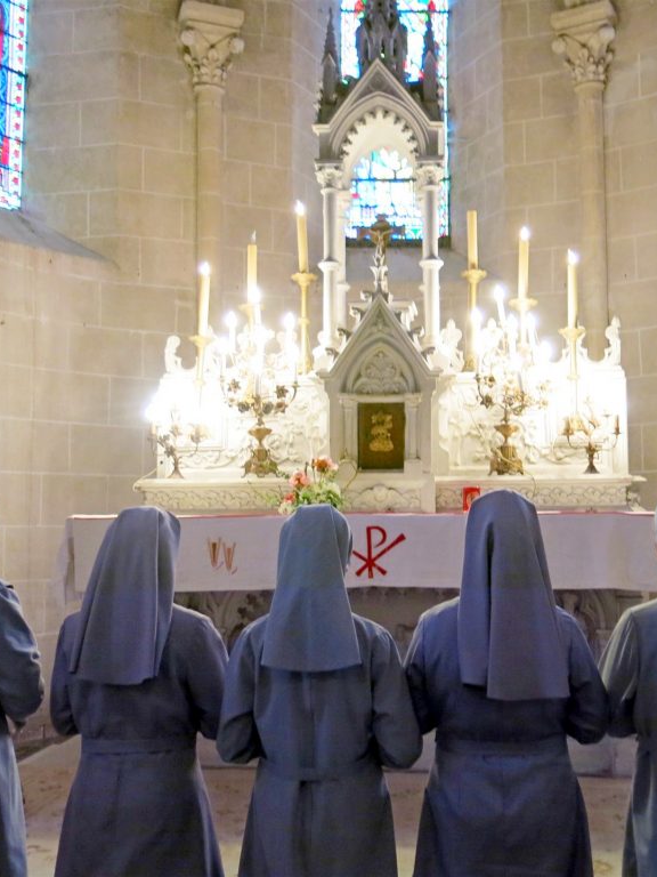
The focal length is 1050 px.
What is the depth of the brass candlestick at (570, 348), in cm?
708.2
